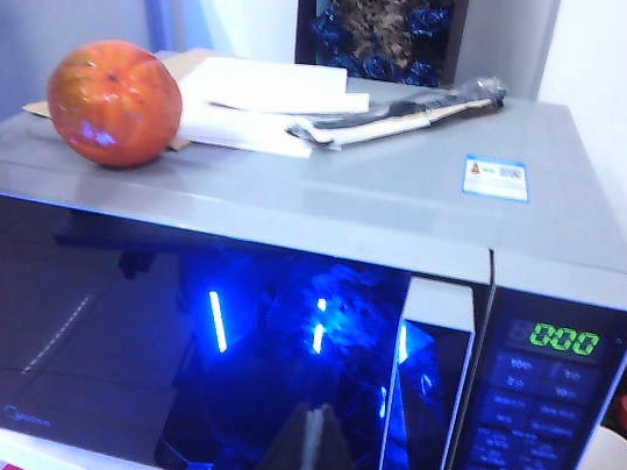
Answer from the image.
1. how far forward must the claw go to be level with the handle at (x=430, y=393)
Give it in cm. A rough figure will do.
13 cm.
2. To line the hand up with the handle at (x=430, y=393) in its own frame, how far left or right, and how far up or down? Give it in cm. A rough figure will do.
Right: 4 cm, then down: 15 cm.
